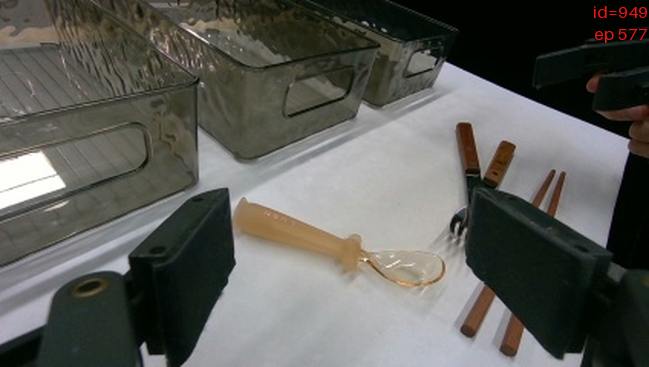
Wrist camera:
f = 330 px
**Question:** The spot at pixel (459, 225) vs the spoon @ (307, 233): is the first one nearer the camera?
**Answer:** no

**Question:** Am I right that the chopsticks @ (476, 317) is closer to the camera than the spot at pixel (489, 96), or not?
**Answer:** yes

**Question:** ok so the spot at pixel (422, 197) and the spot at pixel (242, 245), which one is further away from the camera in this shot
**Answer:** the spot at pixel (422, 197)

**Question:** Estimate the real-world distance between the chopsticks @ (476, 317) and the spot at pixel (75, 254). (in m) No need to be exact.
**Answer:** 0.22 metres

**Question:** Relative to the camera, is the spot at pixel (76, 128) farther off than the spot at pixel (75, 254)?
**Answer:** no

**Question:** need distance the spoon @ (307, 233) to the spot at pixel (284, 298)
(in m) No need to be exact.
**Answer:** 0.04 metres

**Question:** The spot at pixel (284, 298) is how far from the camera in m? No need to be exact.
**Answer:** 0.18 metres

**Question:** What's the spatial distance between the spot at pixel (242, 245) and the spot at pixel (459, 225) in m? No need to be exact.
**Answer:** 0.16 metres

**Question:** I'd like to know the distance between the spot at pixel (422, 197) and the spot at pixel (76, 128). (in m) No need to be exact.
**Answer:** 0.23 metres

